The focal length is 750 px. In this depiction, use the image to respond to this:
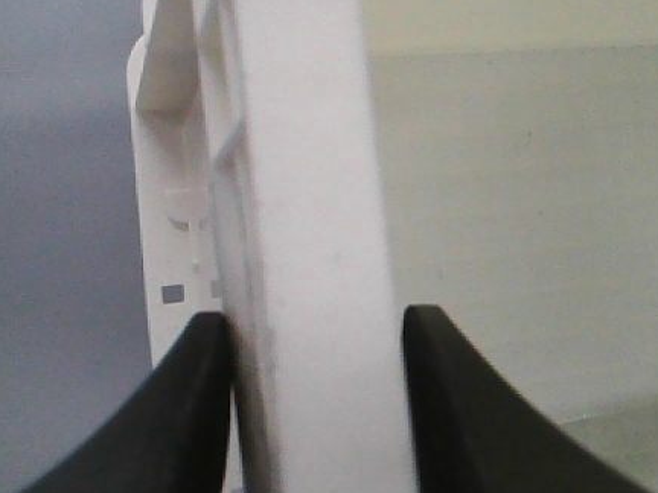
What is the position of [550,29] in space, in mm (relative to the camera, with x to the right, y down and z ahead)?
(98, -96, 325)

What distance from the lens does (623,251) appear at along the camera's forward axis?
13.78 inches

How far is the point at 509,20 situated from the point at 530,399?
16.2 cm

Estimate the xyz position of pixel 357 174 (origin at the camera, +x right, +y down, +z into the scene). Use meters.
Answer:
(0.004, -0.009, 0.091)

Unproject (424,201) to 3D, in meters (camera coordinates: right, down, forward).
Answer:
(0.042, -0.020, 0.329)

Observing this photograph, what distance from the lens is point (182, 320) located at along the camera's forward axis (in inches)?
12.91

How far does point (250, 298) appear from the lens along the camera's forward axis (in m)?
0.09

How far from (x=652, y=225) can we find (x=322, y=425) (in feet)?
1.03

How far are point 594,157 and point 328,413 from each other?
0.984 ft

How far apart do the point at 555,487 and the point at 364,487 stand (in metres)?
0.02

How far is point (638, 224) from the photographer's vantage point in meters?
0.35

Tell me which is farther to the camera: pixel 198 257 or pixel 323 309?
pixel 198 257

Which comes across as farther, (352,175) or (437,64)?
(437,64)

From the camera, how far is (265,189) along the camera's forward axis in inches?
3.47

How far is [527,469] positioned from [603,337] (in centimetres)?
29.1

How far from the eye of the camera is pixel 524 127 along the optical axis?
1.118ft

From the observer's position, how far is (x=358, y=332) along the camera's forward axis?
0.09m

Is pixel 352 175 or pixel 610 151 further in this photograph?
pixel 610 151

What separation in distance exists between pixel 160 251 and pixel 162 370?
24.7 centimetres

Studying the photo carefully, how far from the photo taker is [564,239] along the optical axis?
34.3 centimetres

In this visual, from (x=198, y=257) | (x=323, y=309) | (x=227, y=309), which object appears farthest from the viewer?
(x=198, y=257)

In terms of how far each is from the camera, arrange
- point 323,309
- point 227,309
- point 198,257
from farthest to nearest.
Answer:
point 198,257 > point 227,309 > point 323,309

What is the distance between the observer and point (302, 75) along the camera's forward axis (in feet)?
0.30
